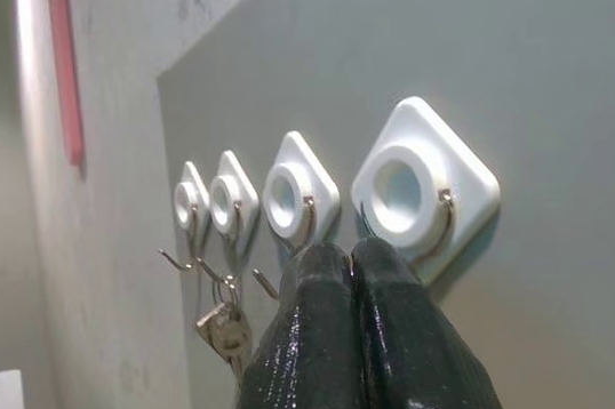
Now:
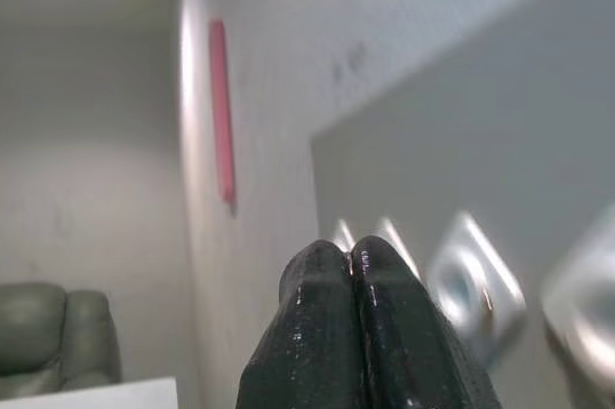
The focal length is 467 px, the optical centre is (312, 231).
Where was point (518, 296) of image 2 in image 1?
[334, 192]
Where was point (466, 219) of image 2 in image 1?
[294, 135]
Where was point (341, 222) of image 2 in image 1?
[189, 164]
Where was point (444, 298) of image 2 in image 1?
[275, 209]
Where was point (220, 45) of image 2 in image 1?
out of view
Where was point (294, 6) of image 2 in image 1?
out of view
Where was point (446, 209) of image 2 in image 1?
[278, 128]
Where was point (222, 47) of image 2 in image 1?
out of view
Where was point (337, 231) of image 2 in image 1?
[185, 174]
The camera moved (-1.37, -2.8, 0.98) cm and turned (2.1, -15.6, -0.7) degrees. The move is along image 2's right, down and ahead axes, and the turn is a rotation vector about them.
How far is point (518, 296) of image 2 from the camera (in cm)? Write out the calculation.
Same point in image 1: (334, 192)
Lens distortion: small
Without the rotation = (334, 192) rotated by (-2.1, 15.6, 0.7) degrees = (467, 209)
Shift in y = 209 − 296 = -87 px
Pixels from centre = 209 − 231 = -22 px
Depth = (focal length × move down − pixels from centre × move ahead) / shift = (467 × (-2.8) − (-22) × 0.98) / (-87) = (-1307.6 − (-21.56)) / (-87) = -1286.04 / (-87) = 14.8 cm
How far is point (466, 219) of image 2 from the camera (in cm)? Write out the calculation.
Same point in image 1: (294, 135)
Lens distortion: small
Without the rotation = (294, 135) rotated by (-2.1, 15.6, 0.7) degrees = (424, 151)
Shift in y = 151 − 219 = -68 px
Pixels from centre = 151 − 231 = -80 px
Depth = (focal length × move down − pixels from centre × move ahead) / shift = (467 × (-2.8) − (-80) × 0.98) / (-68) = (-1307.6 − (-78.4)) / (-68) = -1229.2 / (-68) = 18.1 cm
